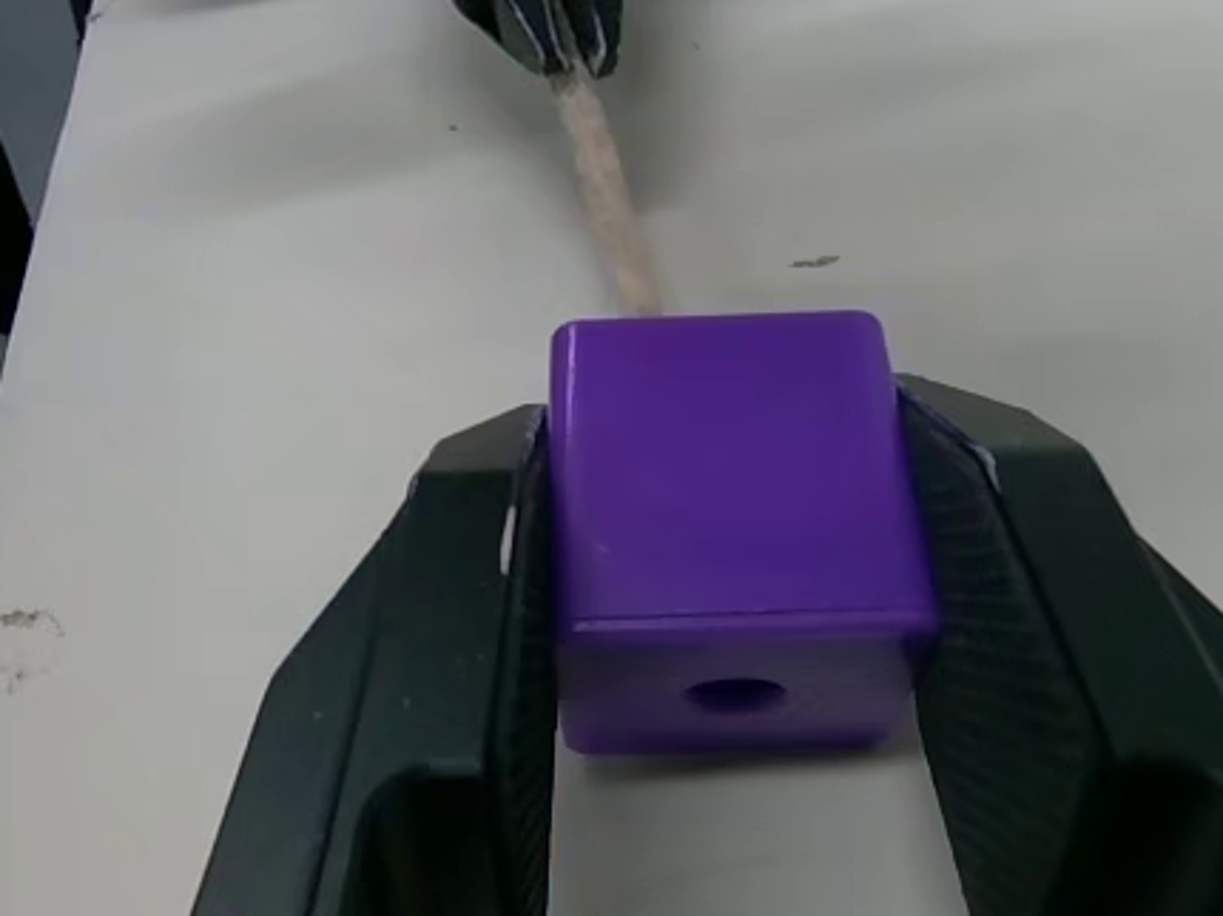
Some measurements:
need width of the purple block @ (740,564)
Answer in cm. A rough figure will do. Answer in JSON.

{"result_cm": 3}

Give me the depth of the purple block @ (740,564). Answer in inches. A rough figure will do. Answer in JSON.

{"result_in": 3}

